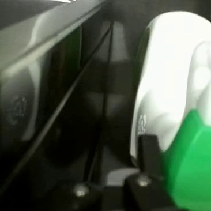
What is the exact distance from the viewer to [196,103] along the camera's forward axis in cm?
13.7

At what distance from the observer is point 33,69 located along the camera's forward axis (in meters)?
0.113

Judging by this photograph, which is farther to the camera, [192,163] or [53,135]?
[53,135]

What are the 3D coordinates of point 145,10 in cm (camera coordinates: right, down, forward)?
(3.6, -8.6, 38.2)

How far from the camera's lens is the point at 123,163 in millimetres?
428

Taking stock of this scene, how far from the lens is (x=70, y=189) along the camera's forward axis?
0.118 meters

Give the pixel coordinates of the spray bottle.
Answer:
(178, 58)

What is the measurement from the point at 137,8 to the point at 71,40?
9.14 inches

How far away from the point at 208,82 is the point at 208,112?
0.013 m

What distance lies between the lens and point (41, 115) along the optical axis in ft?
0.429

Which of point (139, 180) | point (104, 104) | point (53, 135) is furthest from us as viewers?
point (104, 104)

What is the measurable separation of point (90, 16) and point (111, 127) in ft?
0.701

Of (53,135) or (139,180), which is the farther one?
(53,135)

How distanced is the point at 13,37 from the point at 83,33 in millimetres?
72

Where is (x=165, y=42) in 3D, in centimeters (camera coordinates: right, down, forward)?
(3.7, -3.8, 25.8)

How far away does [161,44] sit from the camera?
0.848ft

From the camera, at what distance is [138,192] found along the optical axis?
0.119 meters

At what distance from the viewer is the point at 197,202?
5.09 inches
